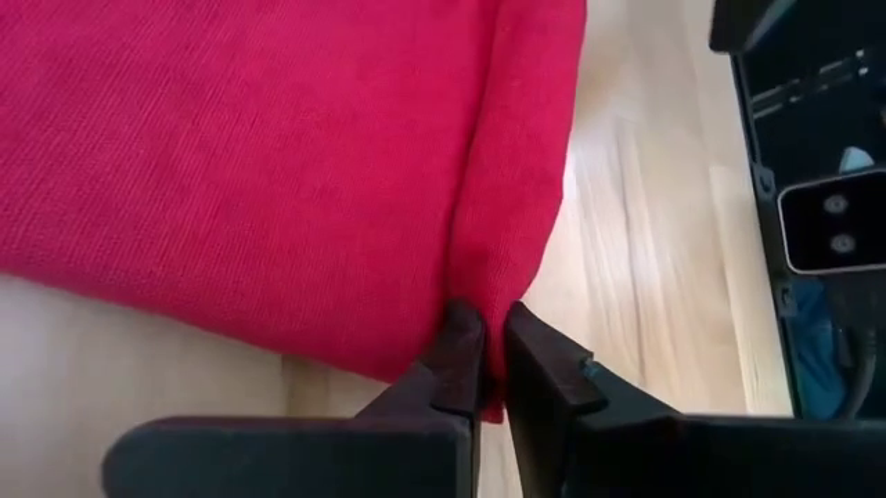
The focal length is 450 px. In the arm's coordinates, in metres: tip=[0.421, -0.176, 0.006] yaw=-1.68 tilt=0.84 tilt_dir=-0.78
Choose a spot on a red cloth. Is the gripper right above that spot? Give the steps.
Red cloth: pixel (281, 159)
Spot straight below the gripper: (482, 333)
Gap right in the image ≈ -0.052 m
Gap up in the image ≈ 0.032 m
Image right, in the arm's axes = (cos(yaw), sin(yaw)) = (cos(-1.68), sin(-1.68)) = (-0.109, -0.994)
Image up, in the arm's axes = (-sin(yaw), cos(yaw)) = (0.994, -0.109)
Move = gap right · image right + gap up · image up = -0.052 · (-0.109, -0.994) + 0.032 · (0.994, -0.109) = (0.037, 0.048) m
New position = tip + move = (0.421, -0.176) + (0.037, 0.048) = (0.458, -0.128) m
Length of the move = √(0.037² + 0.048²) = 0.061 m
Lined up (within 0.02 m)? 0.061 ≥ 0.02, so no
